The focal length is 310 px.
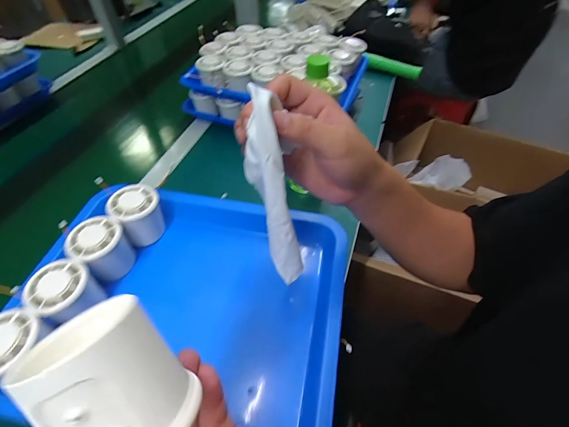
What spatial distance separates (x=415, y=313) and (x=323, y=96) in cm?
65.2

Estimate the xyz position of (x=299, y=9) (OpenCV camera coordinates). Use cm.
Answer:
(4.6, -62.9, 97.0)

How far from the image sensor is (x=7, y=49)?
25.39 inches

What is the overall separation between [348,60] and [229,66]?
0.231 meters

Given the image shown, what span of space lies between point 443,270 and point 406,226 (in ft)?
0.258

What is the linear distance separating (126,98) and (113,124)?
10.2 centimetres

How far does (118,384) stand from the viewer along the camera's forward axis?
10.9cm

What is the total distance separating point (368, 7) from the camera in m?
1.008

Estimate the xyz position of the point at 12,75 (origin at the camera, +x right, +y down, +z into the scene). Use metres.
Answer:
(-0.577, -0.292, 0.641)

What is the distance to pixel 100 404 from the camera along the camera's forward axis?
4.20 inches

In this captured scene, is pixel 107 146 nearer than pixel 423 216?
No

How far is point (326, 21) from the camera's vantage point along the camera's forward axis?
977 mm

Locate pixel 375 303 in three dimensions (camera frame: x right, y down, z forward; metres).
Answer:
(0.226, 0.223, 0.782)

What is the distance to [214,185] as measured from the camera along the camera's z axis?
0.602m

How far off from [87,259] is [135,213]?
0.225ft

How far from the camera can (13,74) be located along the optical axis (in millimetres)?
642

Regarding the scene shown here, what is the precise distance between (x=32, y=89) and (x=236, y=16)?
1.732 ft

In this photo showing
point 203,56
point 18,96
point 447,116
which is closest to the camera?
point 203,56

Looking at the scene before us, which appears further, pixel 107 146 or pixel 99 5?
pixel 107 146

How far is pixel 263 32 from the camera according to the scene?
683 millimetres

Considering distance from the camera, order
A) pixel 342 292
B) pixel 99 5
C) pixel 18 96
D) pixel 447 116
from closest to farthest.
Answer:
pixel 342 292 → pixel 18 96 → pixel 99 5 → pixel 447 116

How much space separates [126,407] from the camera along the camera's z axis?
0.363 feet

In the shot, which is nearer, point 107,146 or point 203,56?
point 203,56
